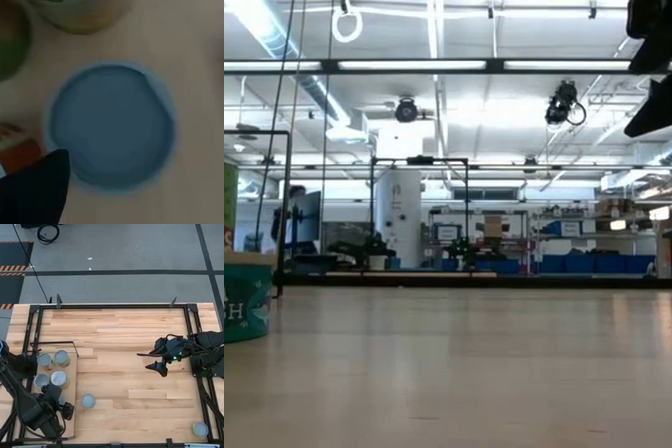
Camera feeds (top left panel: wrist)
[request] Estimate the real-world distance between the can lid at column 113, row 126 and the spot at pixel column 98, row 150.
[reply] About 15 millimetres
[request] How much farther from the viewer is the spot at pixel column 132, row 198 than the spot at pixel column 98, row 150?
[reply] About 52 millimetres
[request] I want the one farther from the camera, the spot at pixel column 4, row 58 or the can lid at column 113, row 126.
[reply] The spot at pixel column 4, row 58
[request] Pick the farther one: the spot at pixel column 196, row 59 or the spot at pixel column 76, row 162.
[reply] The spot at pixel column 196, row 59
